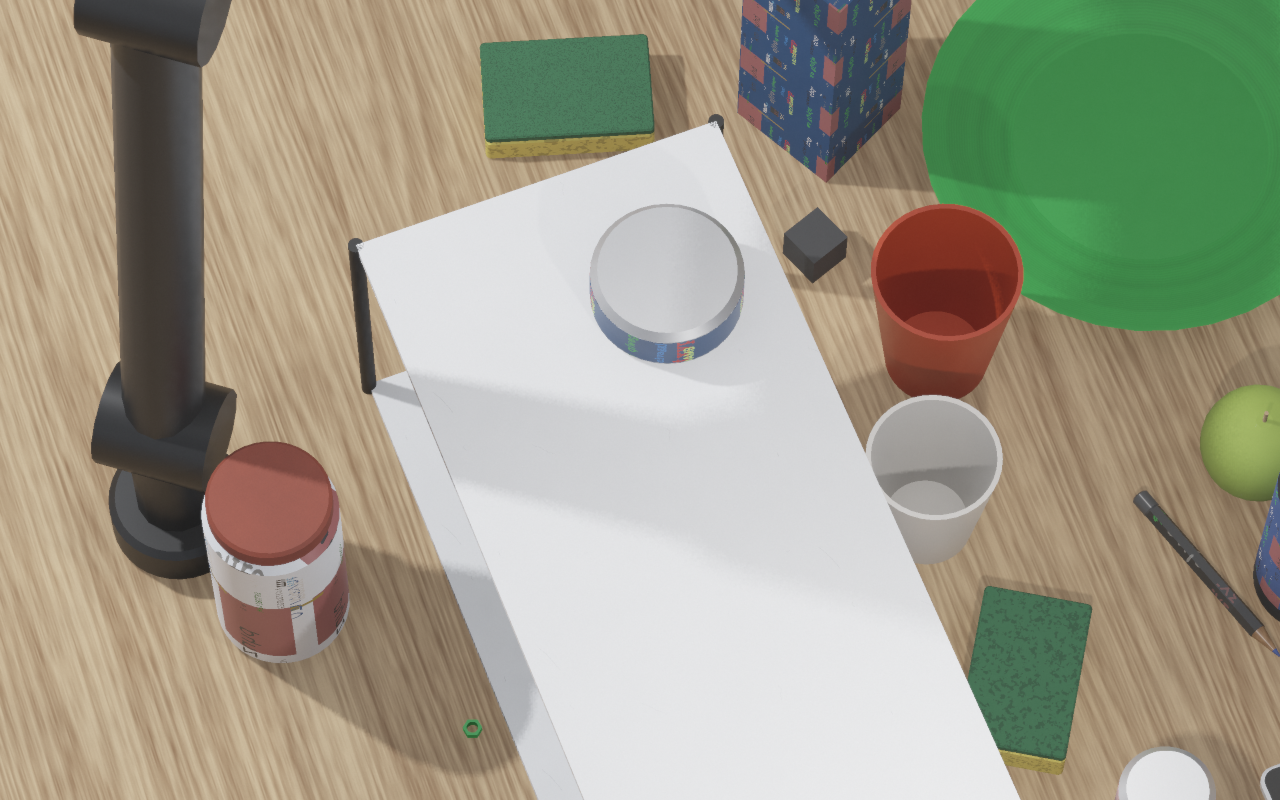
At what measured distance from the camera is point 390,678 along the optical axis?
3.081 m

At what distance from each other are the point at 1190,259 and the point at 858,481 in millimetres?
357

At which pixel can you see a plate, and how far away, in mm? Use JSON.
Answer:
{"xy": [1118, 151], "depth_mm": 3223}

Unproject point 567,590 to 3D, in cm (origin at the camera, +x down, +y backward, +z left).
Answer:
(10.3, -290.2, 3.9)

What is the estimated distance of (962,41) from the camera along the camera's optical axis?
10.615ft

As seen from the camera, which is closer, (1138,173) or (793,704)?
(793,704)

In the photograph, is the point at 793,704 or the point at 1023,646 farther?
the point at 1023,646

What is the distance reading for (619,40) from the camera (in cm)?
322.6

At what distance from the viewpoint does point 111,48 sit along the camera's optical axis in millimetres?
2725

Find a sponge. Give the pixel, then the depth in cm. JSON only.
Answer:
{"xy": [566, 96], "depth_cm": 321.0}

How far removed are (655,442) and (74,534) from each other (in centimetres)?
38.5

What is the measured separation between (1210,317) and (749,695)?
0.444 meters

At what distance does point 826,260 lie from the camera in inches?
125.03

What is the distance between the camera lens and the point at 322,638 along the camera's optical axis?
3068 millimetres

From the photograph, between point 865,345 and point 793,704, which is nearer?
point 793,704

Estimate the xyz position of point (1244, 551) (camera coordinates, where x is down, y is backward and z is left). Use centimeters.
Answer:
(8.8, -311.8, -35.0)

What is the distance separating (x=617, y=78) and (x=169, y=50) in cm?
57.9

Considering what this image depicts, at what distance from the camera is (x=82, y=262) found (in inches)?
125.67

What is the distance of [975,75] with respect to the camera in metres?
3.232
